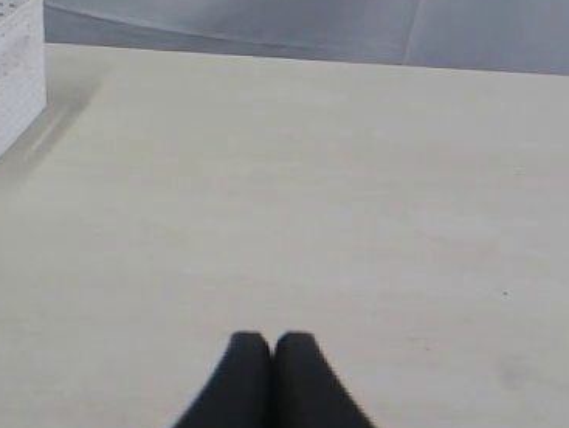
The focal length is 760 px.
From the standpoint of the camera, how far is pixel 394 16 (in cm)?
84.3

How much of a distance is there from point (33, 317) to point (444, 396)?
0.684ft

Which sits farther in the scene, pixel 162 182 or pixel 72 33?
pixel 72 33

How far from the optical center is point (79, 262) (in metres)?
0.431

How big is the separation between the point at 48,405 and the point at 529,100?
465 mm

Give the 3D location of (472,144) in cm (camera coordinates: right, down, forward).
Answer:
(13.9, -5.1, 57.3)

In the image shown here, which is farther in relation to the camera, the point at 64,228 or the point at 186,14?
the point at 186,14

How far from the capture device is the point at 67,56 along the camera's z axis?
66.3 cm

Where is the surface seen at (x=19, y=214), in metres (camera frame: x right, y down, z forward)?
(-0.163, 0.000, 0.464)

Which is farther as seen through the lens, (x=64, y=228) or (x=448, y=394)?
(x=64, y=228)

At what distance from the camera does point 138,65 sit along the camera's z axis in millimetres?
656

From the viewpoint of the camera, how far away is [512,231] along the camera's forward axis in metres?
0.482

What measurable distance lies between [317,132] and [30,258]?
0.238 metres

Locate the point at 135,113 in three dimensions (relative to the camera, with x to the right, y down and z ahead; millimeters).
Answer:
(-114, -77, 581)

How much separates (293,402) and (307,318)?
0.312 m

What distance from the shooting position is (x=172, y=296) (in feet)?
1.348

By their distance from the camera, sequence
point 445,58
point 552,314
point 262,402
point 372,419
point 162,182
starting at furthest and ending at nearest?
point 445,58, point 162,182, point 552,314, point 372,419, point 262,402

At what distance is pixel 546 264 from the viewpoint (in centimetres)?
45.7

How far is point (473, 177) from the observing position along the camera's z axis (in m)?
0.533

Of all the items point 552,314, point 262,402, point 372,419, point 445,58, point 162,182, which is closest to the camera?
point 262,402

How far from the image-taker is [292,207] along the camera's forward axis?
0.491 m

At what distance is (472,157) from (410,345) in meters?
0.209

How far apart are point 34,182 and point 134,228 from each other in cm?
8.6
